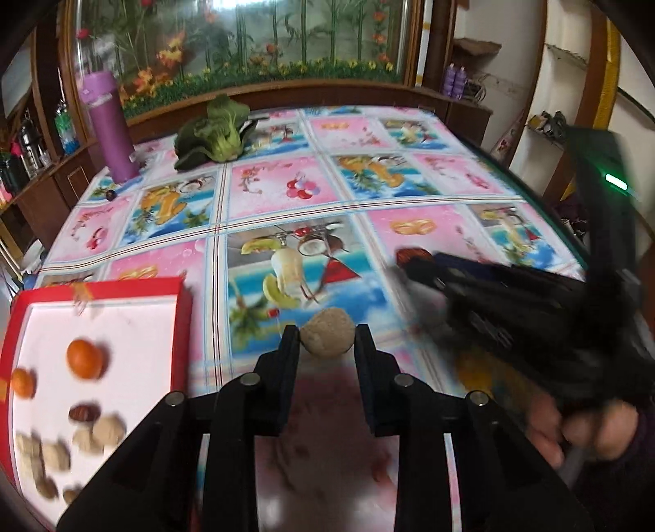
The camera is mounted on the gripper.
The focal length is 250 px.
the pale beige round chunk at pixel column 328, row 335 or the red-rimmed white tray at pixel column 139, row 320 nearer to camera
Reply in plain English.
Weighing the pale beige round chunk at pixel column 328, row 335 against the red-rimmed white tray at pixel column 139, row 320 for camera distance, the nearer is the pale beige round chunk.
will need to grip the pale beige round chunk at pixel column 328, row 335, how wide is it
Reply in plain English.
The real-world width of the pale beige round chunk at pixel column 328, row 335 is close to 2.5 centimeters.
